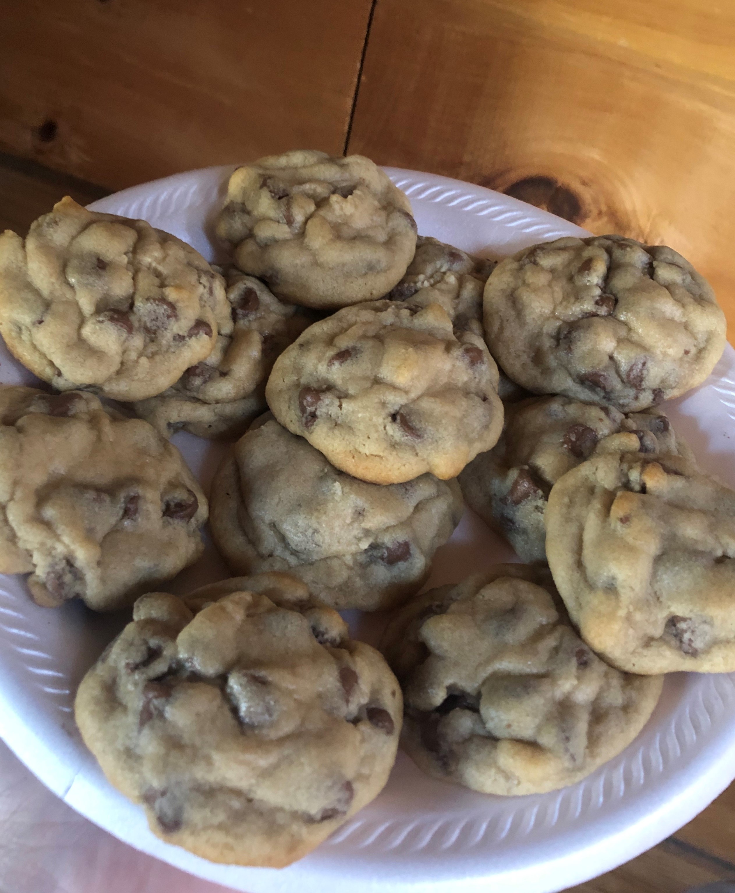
[request] At what distance from the camera does the chocolate chip cookie @ (x=241, y=719) appear? I need it in centimetres.
[reply] approximately 20.9 cm
[request] At what distance from the camera does the surface at (x=461, y=659) appear? I need it in centimetres.
[reply] approximately 24.5 cm
[request] At what distance from the camera does the surface at (x=596, y=750) appear? I need it in centimetres.
[reply] approximately 23.7 cm
[request] At what distance from the camera does the surface at (x=658, y=750) appear? I need it in centimetres.
[reply] approximately 24.8 cm
[request] At what distance from the camera does the surface at (x=65, y=733) appear? I need it in centimetres.
[reply] approximately 22.5 cm
